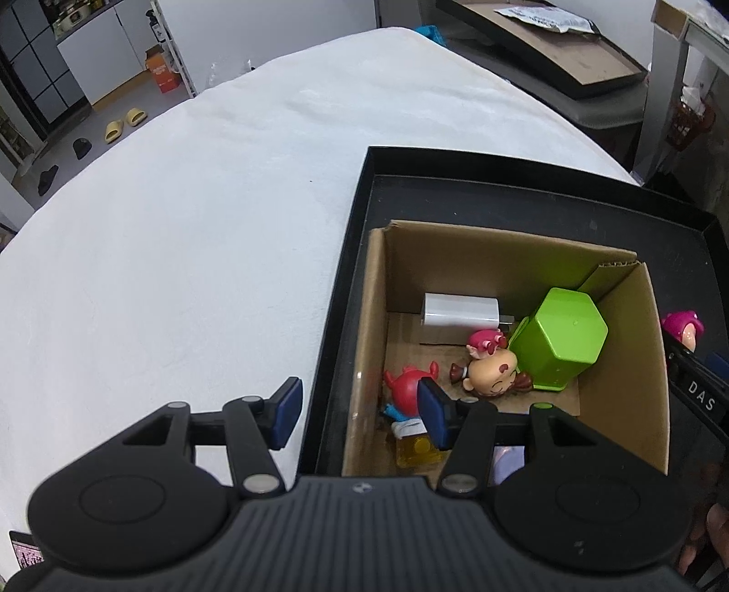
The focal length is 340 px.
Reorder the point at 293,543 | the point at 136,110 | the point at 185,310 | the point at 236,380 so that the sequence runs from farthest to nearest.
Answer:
the point at 136,110
the point at 185,310
the point at 236,380
the point at 293,543

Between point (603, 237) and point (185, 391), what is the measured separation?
1.278ft

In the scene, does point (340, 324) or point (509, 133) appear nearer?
point (340, 324)

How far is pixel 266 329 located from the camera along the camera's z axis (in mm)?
254

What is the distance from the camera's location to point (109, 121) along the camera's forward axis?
57.44 inches

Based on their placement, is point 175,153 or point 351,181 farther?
point 175,153

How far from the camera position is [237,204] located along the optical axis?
0.320 m

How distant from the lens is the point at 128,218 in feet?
1.116

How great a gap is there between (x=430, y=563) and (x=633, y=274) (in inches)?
7.35

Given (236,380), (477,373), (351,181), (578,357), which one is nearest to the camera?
(578,357)

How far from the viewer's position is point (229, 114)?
1.342 feet

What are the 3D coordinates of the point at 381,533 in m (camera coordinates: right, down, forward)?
(0.004, 0.038, 0.047)

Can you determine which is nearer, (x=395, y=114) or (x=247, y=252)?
(x=247, y=252)

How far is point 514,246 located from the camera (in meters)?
0.158

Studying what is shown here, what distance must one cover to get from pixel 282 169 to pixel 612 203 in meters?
0.347

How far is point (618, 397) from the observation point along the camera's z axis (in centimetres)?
14.8

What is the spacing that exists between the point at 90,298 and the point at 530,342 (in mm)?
420

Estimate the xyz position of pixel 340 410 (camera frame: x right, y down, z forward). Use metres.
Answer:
(-0.013, 0.072, 0.220)

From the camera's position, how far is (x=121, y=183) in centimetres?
37.9

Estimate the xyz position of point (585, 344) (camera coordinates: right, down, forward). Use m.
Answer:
(0.126, 0.022, 0.159)

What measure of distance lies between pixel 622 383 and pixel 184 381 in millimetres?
305

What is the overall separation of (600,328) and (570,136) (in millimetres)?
287

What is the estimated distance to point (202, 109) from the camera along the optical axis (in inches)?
17.01
